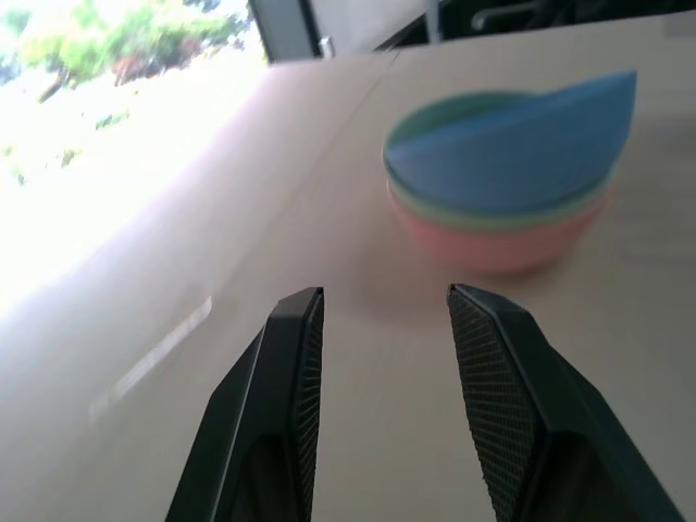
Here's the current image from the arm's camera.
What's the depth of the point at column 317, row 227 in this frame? 328 millimetres
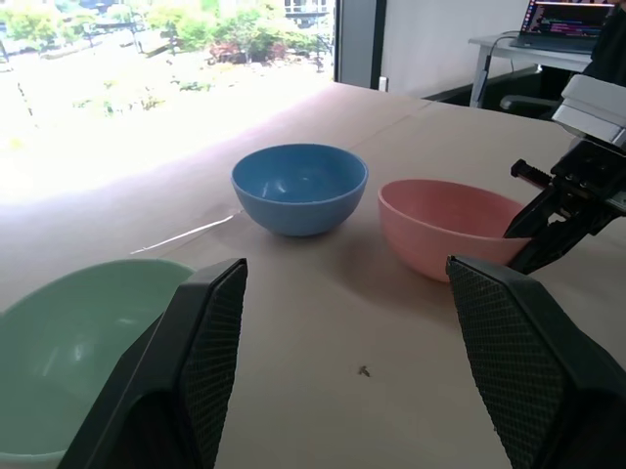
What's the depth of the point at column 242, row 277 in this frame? 98 millimetres
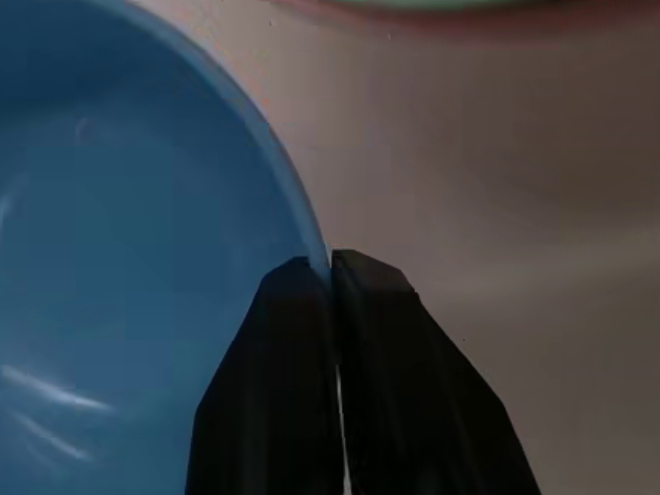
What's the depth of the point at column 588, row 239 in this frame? 127 millimetres
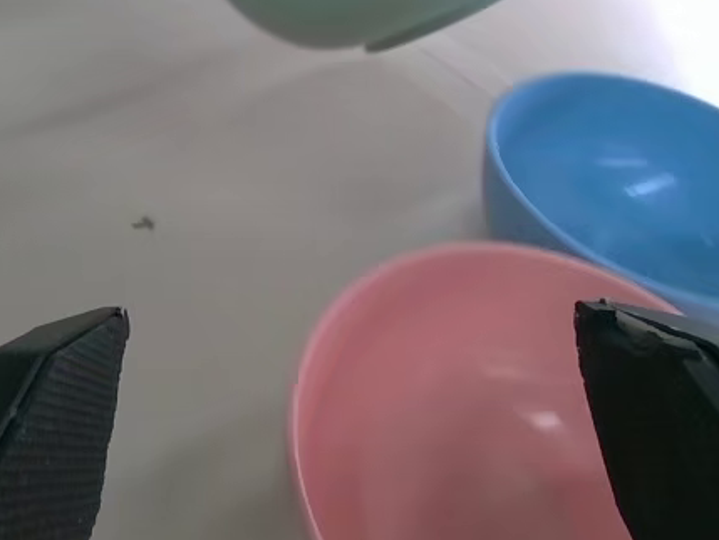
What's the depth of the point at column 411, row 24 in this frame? 191 millimetres
